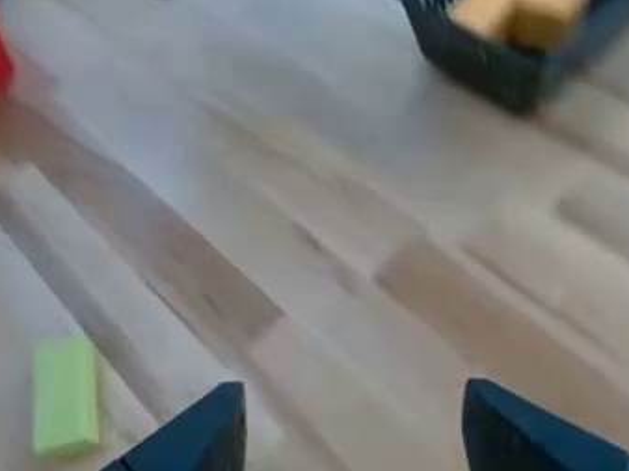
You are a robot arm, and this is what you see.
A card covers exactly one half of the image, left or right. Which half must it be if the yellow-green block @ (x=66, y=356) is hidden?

Left

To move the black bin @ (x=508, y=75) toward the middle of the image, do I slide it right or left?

Left

